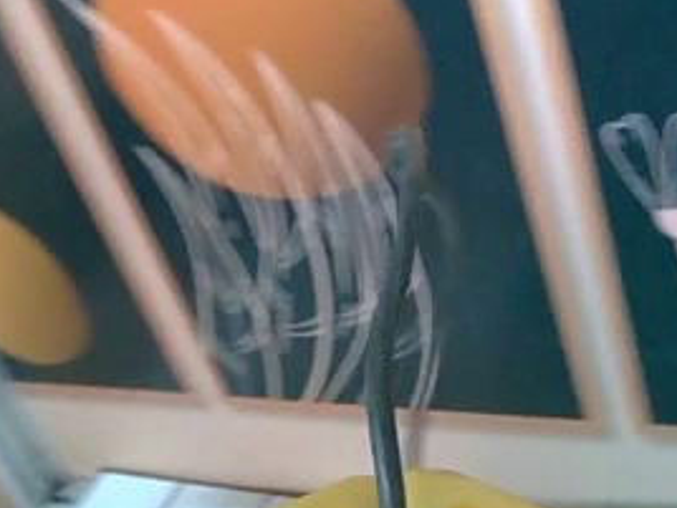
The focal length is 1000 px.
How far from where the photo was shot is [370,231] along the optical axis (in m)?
0.673

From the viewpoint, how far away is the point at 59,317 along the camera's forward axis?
0.885 metres

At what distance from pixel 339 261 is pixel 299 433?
203 mm

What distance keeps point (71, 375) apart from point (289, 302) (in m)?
0.286

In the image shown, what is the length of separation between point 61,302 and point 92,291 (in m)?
0.041

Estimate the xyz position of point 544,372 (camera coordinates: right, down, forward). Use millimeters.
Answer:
(141, 80, 689)

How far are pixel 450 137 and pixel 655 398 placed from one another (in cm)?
22.5

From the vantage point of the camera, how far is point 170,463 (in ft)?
3.128

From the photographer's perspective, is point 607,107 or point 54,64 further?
point 54,64

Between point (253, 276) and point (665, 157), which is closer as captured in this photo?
point (665, 157)

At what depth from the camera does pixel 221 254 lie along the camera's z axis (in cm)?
74.8

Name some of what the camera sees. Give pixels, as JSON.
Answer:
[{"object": "dark cable", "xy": [385, 393]}]

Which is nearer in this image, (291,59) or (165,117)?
(291,59)

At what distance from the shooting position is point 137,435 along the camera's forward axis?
946 millimetres

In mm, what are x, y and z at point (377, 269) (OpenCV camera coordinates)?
(27, 9, 693)

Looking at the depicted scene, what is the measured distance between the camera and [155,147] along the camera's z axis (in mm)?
709

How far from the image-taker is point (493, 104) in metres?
0.573

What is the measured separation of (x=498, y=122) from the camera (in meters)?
0.579
